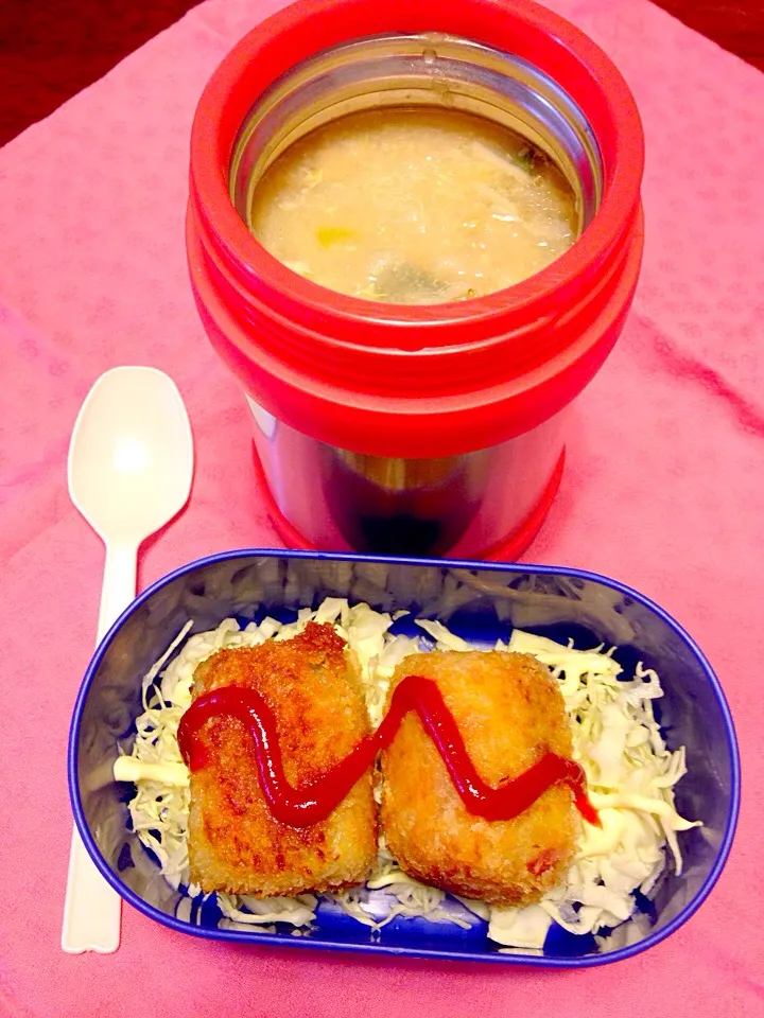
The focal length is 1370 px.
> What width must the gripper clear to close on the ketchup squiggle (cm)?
3.8 centimetres.
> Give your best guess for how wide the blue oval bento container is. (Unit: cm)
9.7 centimetres.
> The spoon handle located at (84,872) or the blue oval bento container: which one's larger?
The blue oval bento container.
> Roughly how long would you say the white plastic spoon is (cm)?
16.5 centimetres.
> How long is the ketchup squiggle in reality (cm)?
9.7 centimetres.
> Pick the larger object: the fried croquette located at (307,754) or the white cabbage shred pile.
The white cabbage shred pile.
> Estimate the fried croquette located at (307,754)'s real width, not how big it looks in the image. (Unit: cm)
4.2 centimetres.
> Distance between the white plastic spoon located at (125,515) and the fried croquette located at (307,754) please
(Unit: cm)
9.3 centimetres.
